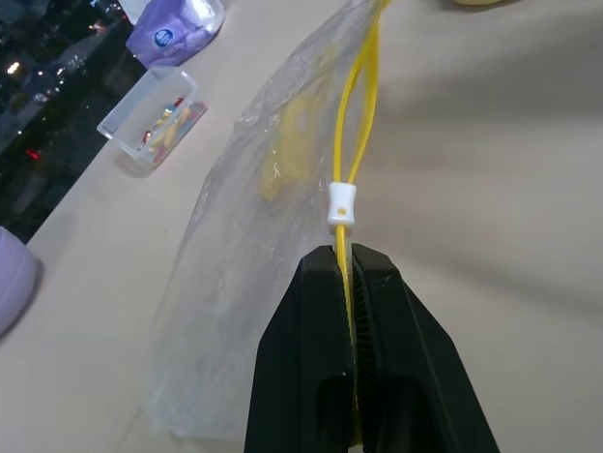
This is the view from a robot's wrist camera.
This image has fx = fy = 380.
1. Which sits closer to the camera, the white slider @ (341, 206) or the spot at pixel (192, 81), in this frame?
the white slider @ (341, 206)
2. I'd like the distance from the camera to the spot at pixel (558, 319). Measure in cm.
12.2 centimeters
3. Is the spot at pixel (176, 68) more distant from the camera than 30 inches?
no
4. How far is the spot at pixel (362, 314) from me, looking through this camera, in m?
0.073 meters
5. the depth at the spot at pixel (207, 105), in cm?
40.7 centimeters
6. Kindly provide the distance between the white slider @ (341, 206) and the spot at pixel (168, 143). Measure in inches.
13.7 inches
